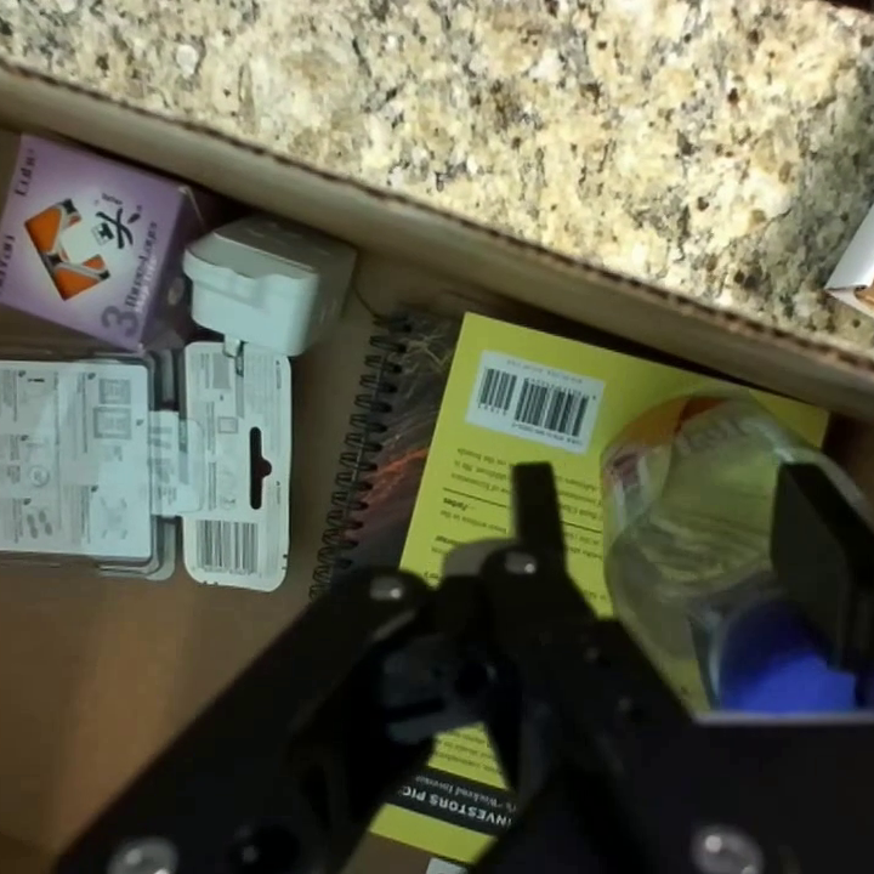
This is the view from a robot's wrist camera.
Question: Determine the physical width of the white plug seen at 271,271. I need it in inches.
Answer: The physical width of the white plug seen at 271,271 comes out to 2.4 inches.

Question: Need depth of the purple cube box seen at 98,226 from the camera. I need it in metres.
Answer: In camera coordinates, the purple cube box seen at 98,226 has a depth of 0.311 metres.

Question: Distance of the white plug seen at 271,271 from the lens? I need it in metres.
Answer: From the viewpoint of this photo, the white plug seen at 271,271 is 0.312 metres away.

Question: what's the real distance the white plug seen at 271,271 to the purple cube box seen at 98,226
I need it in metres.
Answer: In the real scene, the white plug seen at 271,271 and the purple cube box seen at 98,226 are separated by 0.062 metres, point to point.

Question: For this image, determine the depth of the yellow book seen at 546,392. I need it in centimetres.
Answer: The range from the camera to the yellow book seen at 546,392 is 32.7 centimetres.

